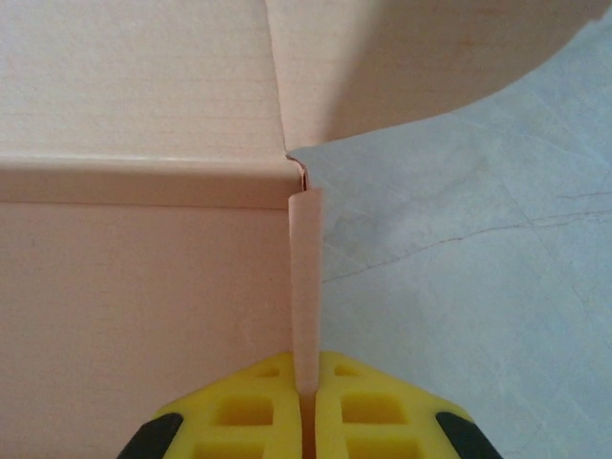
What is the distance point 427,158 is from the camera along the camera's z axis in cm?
12.4

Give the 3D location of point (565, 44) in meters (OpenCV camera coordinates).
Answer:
(0.084, -0.059, 0.119)

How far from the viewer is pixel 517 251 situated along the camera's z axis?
12.1cm

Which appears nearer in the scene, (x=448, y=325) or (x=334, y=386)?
(x=334, y=386)

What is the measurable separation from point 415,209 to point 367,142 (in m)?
0.027

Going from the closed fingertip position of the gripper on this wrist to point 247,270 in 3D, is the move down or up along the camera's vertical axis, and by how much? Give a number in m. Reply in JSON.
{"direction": "up", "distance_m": 0.023}

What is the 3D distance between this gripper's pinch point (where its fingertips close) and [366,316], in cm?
4.0

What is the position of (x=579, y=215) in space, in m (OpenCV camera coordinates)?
(0.089, -0.005, 0.119)

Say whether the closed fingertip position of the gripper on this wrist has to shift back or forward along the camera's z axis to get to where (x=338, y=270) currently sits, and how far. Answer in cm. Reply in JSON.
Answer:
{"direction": "forward", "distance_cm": 3.4}

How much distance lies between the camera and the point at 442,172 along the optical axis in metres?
0.123

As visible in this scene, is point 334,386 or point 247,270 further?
point 247,270

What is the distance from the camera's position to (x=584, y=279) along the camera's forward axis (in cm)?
11.9

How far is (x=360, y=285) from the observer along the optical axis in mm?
126

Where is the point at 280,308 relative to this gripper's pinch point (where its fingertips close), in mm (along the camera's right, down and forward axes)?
(-8, -12, 18)

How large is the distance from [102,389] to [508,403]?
0.129 m

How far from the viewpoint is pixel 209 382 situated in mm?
113

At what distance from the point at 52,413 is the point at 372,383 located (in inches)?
4.21

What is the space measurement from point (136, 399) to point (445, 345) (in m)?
0.100

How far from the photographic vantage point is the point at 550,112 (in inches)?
4.71

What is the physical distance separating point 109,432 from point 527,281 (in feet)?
0.463

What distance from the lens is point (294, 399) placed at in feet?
0.222

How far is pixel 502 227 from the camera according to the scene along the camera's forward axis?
0.398 feet

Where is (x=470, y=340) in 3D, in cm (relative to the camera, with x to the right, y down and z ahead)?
(5.6, 3.6, 12.2)

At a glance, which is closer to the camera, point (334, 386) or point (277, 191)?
point (334, 386)

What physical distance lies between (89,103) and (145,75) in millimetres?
20
